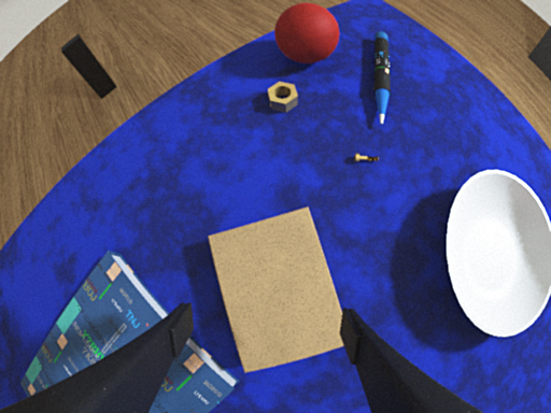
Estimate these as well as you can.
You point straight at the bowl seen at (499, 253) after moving 21 cm to the right and 0 cm up.
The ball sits 23 cm from the gripper's fingertips.
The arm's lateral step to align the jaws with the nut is 1 cm to the right.
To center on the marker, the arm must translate right.
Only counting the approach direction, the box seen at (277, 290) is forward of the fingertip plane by 6 cm.
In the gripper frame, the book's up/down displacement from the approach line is 5 cm down.
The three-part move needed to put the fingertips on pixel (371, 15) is 14 cm to the right, 30 cm up and 21 cm forward.
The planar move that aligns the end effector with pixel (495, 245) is 21 cm to the right and 1 cm up.
